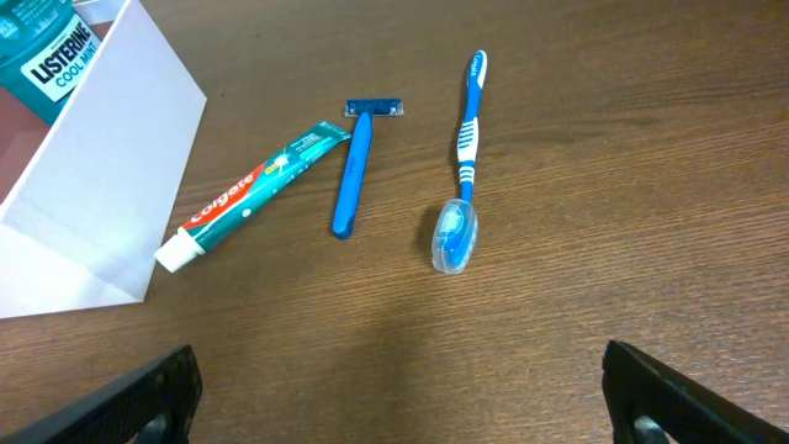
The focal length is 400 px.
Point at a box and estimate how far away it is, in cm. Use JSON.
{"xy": [89, 179], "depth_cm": 21.5}
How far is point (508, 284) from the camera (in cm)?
20.8
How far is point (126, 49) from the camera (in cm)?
25.3
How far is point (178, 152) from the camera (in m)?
0.296
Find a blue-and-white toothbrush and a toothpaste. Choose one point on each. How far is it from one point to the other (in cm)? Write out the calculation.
Blue-and-white toothbrush: at (453, 236), depth ≈ 20.7 cm
Toothpaste: at (220, 217), depth ≈ 24.5 cm
Gap in the image plane ≈ 13.7 cm
Depth gap = 24.5 - 20.7 = 3.8 cm
Total distance = √(gap in the image plane² + depth gap²) = √(13.7² + 3.8²) = 14.2 cm
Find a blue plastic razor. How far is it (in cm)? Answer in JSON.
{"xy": [363, 109], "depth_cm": 29.5}
